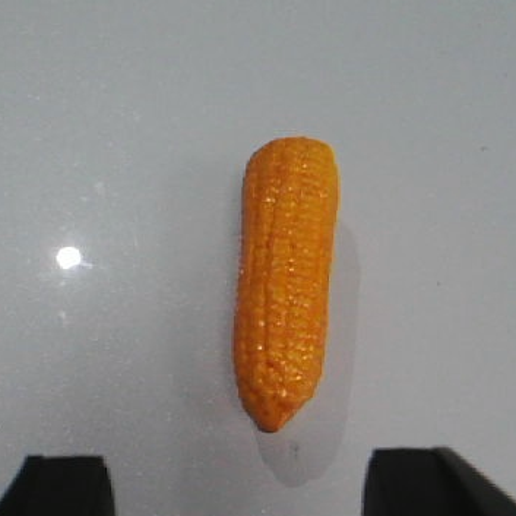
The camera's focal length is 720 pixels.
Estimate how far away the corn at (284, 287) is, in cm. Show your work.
Real span ~ 13.1 cm
Endpoints: (275, 430), (294, 137)
Span in the image = sqrt((294 - 275)**2 + (430 - 137)**2) = 294 px
Depth = focal length * real span / span in the image = 720 * 13.1 / 294 = 32.1 cm
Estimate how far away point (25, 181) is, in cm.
36.8
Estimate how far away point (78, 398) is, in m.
0.316
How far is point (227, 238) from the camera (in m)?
0.352
